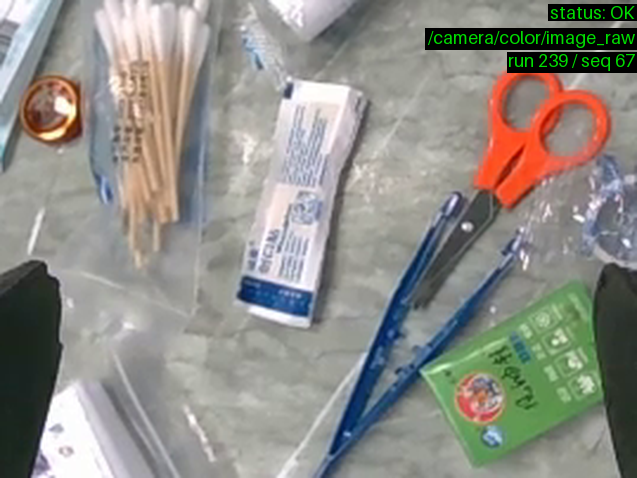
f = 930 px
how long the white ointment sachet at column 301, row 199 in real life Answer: Approximately 0.083 metres.
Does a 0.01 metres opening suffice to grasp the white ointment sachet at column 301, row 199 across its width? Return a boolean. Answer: False
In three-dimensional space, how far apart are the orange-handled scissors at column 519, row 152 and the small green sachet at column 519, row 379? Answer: Approximately 0.075 metres.
